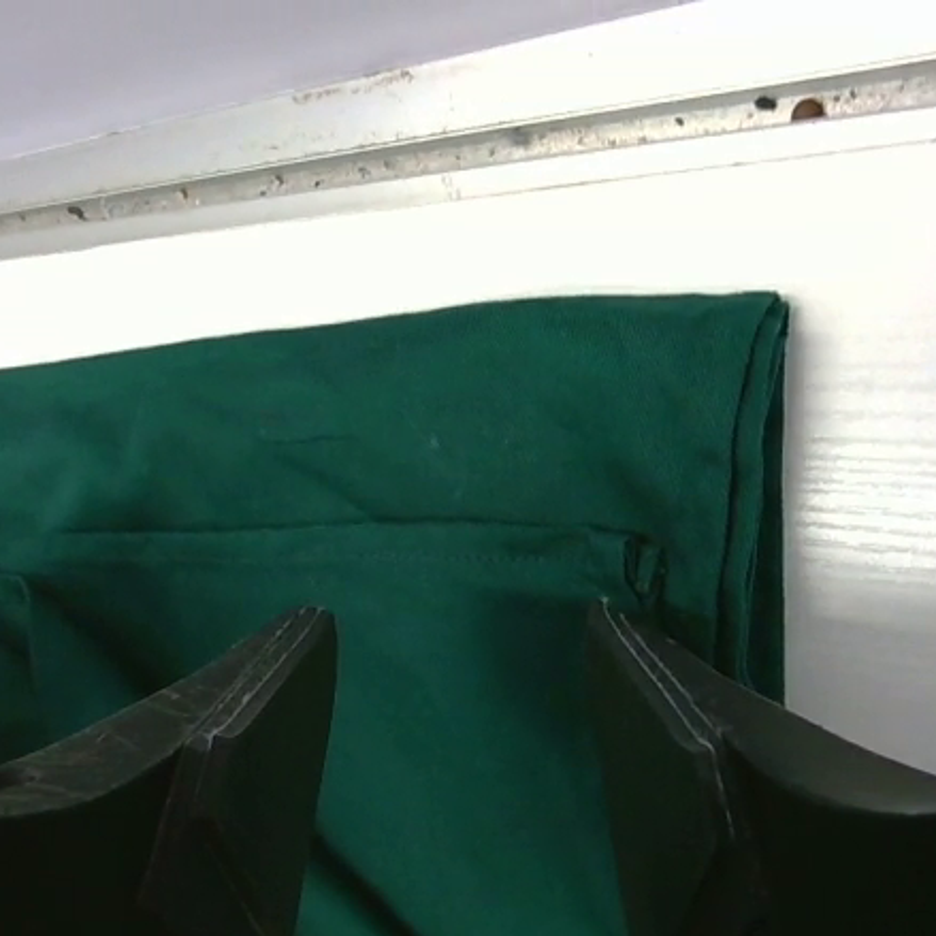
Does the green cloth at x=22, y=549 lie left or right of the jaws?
Left
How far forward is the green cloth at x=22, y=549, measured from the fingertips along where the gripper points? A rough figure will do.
0.08 meters
